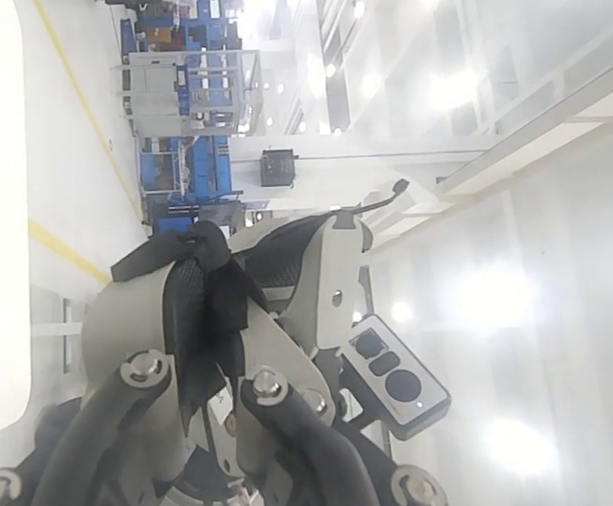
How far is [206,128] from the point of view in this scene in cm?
582.2

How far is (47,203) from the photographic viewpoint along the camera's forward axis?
7.561 feet

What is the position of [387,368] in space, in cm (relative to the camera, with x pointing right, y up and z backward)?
(4.2, -6.8, -25.3)

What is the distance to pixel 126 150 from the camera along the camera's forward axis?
16.123ft

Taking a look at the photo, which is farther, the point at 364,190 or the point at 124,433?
the point at 364,190

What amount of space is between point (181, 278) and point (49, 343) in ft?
8.67

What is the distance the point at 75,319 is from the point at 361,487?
123.08 inches

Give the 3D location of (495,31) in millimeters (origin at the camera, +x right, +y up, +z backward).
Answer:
(1907, 2355, -5261)

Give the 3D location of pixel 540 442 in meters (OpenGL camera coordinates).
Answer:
(2.335, -2.027, -4.948)

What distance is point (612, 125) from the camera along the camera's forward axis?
15.845 ft

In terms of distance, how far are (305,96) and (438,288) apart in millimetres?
3682

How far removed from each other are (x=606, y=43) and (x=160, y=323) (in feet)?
17.74

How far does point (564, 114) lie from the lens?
475.5 cm

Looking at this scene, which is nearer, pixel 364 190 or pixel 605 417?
pixel 605 417

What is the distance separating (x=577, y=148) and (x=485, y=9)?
1.81m

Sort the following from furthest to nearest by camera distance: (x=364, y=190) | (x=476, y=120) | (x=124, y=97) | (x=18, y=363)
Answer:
1. (x=364, y=190)
2. (x=476, y=120)
3. (x=124, y=97)
4. (x=18, y=363)

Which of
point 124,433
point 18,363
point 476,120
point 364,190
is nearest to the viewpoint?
point 124,433

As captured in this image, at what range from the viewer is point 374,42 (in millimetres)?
6866

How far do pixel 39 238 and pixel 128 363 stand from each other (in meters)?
2.58

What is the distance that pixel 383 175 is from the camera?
21.361 ft

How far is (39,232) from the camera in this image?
7.117 ft

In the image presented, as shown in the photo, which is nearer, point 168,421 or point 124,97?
point 168,421

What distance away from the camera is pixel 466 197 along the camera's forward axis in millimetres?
6083
